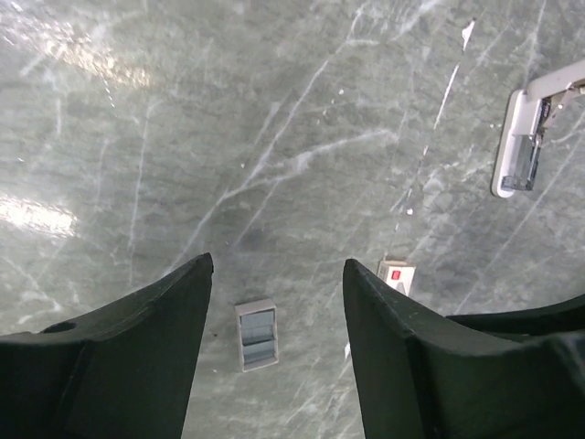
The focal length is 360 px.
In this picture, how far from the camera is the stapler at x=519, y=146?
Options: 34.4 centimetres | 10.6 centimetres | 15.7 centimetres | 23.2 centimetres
34.4 centimetres
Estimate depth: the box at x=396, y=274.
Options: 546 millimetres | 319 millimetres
319 millimetres
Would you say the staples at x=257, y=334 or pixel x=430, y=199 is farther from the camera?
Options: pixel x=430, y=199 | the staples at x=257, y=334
pixel x=430, y=199
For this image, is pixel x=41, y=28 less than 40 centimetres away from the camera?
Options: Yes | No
Yes
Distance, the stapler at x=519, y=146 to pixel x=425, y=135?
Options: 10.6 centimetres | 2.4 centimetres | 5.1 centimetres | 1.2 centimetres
10.6 centimetres
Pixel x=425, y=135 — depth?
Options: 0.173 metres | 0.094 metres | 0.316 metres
0.316 metres
